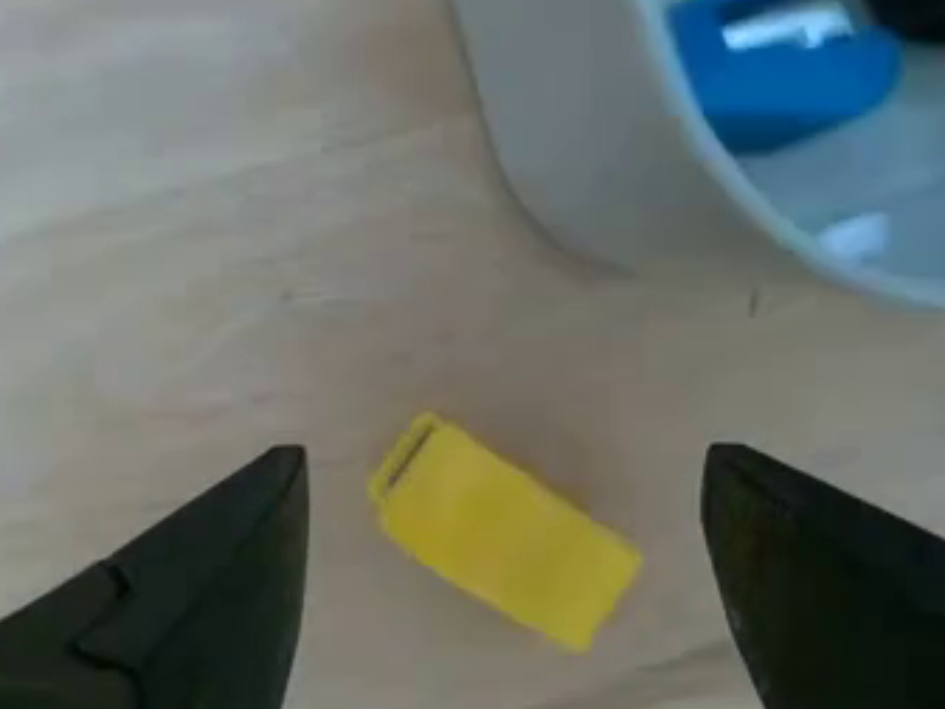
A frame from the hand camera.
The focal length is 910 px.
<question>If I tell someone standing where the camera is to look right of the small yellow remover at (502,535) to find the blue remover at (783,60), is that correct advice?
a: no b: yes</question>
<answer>b: yes</answer>
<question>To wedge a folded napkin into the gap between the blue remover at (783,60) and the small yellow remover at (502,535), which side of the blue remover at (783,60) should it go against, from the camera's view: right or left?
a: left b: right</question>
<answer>a: left</answer>
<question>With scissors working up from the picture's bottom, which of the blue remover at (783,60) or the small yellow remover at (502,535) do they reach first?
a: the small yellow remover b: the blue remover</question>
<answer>a: the small yellow remover</answer>
